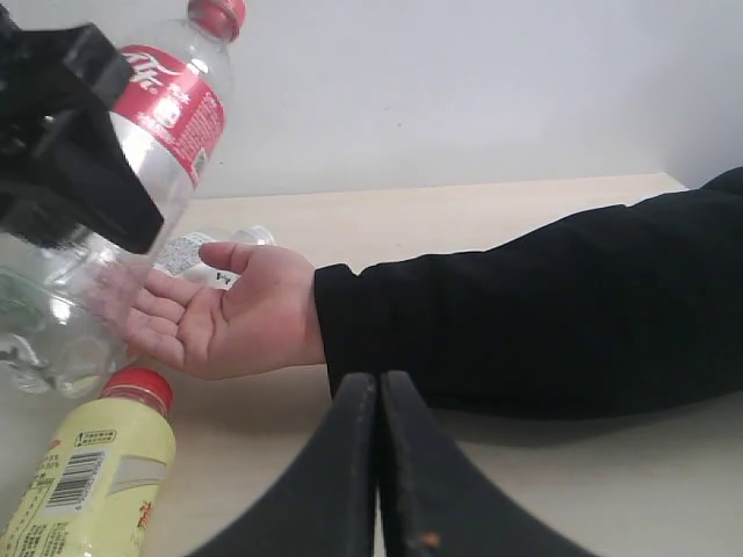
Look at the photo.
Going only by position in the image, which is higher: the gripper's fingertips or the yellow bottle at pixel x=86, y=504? the gripper's fingertips
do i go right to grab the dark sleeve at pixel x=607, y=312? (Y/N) Y
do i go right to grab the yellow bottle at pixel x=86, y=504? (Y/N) N
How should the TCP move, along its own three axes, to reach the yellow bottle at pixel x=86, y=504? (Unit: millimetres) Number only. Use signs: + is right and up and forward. [-125, -118, 101]
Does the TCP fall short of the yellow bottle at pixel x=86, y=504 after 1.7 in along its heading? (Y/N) Y
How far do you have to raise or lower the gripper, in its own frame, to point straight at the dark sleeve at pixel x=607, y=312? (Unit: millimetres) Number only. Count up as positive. -56
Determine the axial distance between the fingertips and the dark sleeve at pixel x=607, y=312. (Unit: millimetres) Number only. 164
